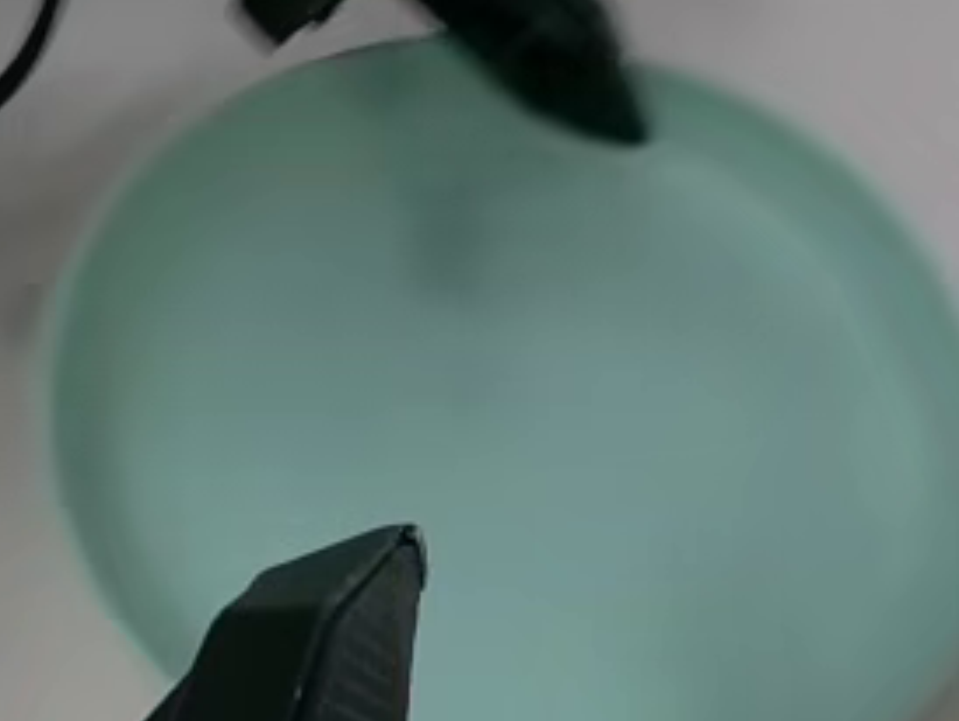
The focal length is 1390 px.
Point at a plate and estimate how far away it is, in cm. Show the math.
Location: (551, 456)
Edge pixels: (134, 181), (938, 691)
Apparent size = √((938 - 134)² + (691 - 181)²) = 952 px
True size ≈ 19.7 cm
Depth = focal length · true size / apparent size = 1390 · 19.7 / 952 = 28.8 cm
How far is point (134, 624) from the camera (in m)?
0.24
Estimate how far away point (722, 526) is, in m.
0.28
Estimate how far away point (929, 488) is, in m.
0.30
